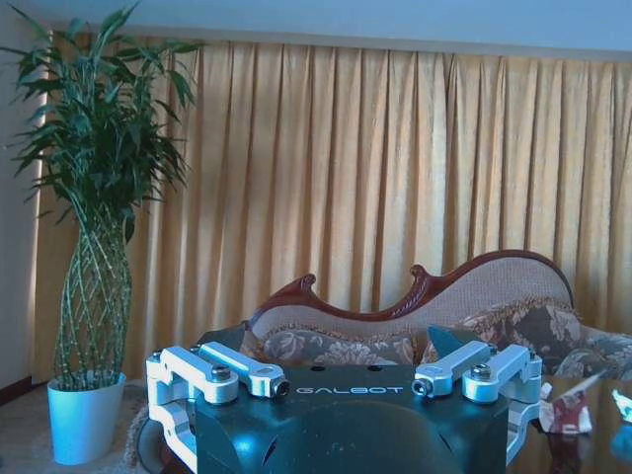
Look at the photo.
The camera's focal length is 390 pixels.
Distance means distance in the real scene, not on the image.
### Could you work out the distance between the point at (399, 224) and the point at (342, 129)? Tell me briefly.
I get 0.73 meters.

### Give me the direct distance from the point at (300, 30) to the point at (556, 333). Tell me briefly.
That's roughly 2.09 meters.

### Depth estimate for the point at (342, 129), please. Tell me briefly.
It's 2.56 meters away.

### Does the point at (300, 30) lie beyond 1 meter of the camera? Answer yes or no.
Yes.

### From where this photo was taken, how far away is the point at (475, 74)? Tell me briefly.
I'd estimate 2.58 meters.

